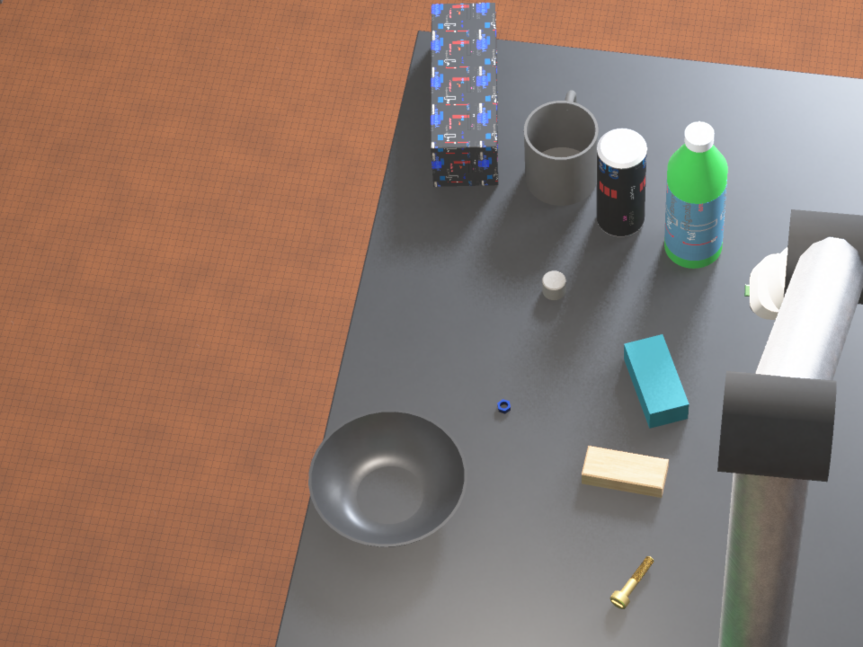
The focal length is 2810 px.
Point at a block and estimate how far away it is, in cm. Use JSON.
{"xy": [655, 381], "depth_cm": 295.1}
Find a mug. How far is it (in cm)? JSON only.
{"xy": [561, 152], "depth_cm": 315.5}
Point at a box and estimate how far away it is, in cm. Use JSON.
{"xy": [464, 94], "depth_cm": 312.0}
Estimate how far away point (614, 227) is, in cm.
307.5
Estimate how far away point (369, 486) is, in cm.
292.6
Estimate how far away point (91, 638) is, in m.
3.832
